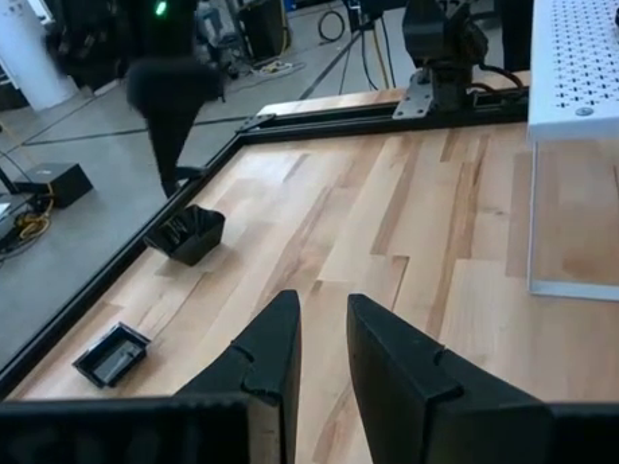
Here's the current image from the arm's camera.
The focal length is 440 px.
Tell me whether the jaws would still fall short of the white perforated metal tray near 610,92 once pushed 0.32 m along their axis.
no

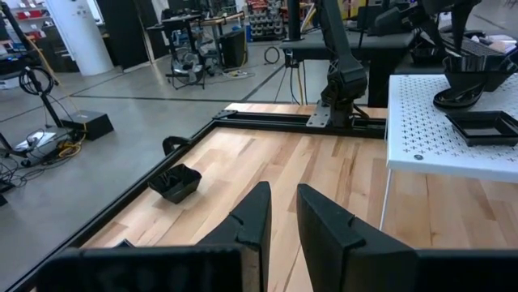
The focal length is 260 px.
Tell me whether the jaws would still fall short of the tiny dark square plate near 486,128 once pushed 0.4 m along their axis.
no

